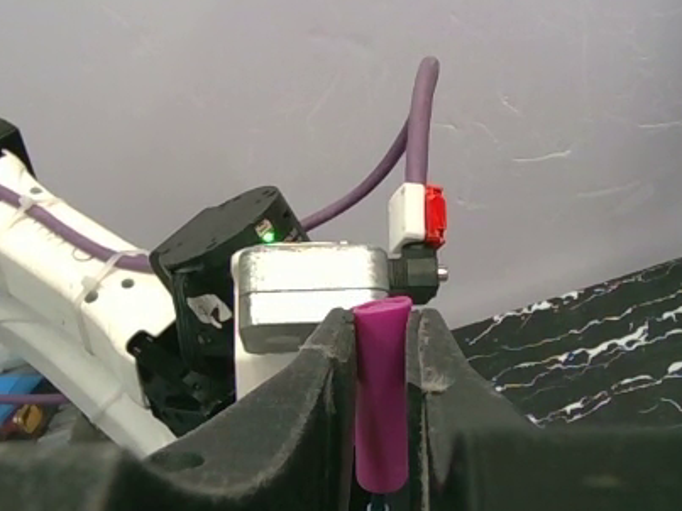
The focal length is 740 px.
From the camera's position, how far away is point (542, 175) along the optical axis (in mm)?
731

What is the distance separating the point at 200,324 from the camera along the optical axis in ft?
0.98

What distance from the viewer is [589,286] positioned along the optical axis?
2.459 ft

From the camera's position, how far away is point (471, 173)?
733 mm

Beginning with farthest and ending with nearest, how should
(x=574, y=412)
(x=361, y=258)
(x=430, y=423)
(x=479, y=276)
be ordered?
(x=479, y=276) > (x=574, y=412) > (x=361, y=258) > (x=430, y=423)

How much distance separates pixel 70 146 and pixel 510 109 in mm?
428

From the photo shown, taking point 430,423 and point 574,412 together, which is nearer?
point 430,423

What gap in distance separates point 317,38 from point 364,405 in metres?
0.58

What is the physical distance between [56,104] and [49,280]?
368 millimetres

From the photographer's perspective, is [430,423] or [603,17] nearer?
[430,423]

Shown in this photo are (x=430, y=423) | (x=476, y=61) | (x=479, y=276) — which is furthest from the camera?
(x=479, y=276)

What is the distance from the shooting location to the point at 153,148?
734mm

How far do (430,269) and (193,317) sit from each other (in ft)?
0.39

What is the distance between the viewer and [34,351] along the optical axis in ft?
1.62

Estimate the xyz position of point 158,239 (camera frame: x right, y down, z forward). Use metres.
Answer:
(-0.187, -0.017, 0.788)

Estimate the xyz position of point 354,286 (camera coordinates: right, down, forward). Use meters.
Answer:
(0.004, 0.009, 0.202)

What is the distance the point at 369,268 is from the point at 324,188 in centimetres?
54.9

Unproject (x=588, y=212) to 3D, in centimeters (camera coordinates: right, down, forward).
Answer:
(26.1, -4.5, 74.9)

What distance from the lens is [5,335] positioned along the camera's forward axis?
0.50 m

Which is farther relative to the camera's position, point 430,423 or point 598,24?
point 598,24

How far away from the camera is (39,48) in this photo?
0.69m

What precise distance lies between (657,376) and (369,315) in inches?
21.99

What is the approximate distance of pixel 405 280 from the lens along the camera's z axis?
0.21 meters
